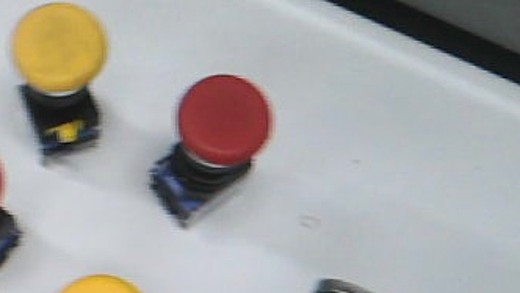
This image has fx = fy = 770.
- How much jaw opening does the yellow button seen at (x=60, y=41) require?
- Just about 3.6 centimetres.
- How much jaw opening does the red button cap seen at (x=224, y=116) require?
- Just about 3.5 centimetres.
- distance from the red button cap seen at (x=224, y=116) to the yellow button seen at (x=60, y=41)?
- Best guess: 7.0 centimetres.
